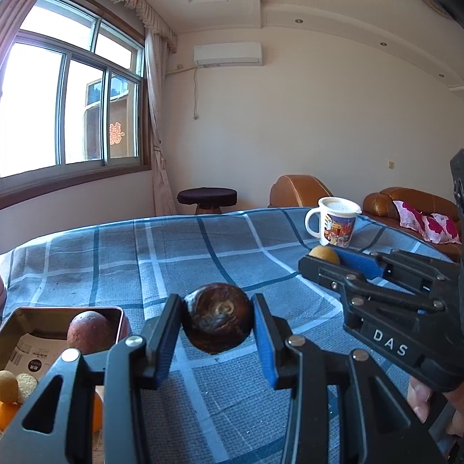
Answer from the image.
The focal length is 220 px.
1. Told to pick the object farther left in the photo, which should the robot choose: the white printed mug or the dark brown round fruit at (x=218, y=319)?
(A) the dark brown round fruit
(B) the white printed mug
(A)
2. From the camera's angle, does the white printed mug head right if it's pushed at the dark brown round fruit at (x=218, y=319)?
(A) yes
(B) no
(B)
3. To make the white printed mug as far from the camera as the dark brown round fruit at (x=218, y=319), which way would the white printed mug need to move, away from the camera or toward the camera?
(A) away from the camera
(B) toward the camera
(B)
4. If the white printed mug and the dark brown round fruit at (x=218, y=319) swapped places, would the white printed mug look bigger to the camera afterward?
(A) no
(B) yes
(B)
